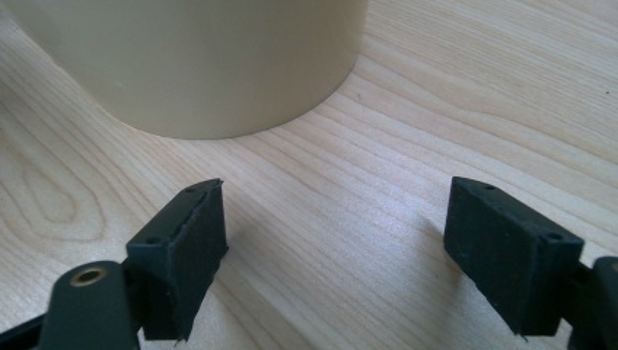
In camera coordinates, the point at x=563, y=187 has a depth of 11.3 cm.
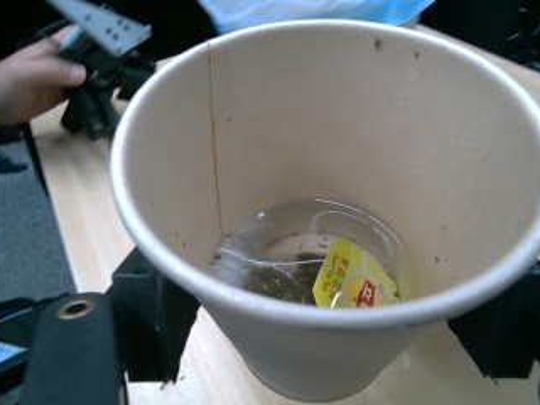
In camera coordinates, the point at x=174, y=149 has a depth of 8.6 cm.
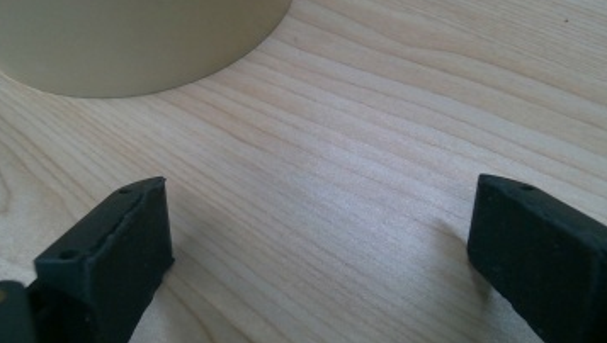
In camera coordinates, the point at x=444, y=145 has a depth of 11.9 cm.
